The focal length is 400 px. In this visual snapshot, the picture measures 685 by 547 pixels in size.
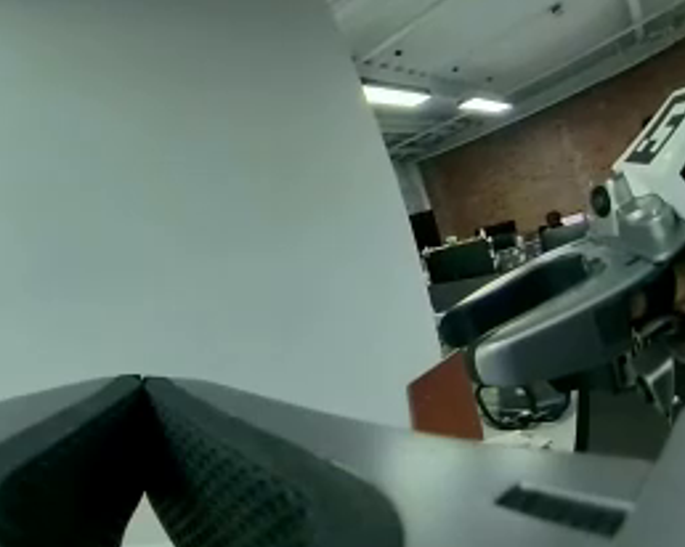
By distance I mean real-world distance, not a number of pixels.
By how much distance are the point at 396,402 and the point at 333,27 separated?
1553 mm

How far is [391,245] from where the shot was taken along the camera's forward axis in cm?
164.5

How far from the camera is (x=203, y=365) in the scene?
974mm

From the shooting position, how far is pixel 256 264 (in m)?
1.136

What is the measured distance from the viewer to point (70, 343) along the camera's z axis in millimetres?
727

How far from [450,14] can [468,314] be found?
3.195 metres

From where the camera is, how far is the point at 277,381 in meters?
1.147

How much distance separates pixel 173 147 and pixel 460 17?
2828 millimetres

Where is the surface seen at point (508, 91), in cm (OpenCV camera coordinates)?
(226.0, -215.3, 518.4)

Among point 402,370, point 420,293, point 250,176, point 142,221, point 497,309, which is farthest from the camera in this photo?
point 420,293

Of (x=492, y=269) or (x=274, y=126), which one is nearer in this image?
(x=274, y=126)

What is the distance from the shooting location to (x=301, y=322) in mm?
1237

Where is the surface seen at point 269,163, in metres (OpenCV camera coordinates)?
(-0.212, -0.340, 1.232)

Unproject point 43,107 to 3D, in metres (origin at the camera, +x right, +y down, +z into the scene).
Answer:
(-0.675, -0.384, 0.703)

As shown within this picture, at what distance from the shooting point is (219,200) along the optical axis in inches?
42.00

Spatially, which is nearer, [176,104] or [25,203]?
[25,203]

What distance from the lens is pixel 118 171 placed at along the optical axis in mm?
844

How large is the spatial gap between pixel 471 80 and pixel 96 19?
4.346 metres

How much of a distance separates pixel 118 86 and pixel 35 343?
0.702 meters

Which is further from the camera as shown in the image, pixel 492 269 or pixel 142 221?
pixel 492 269

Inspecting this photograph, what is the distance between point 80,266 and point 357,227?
97.8cm

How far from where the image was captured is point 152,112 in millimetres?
937

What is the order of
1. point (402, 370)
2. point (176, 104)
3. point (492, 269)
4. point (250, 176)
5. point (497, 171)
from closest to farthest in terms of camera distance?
point (176, 104) < point (250, 176) < point (402, 370) < point (492, 269) < point (497, 171)
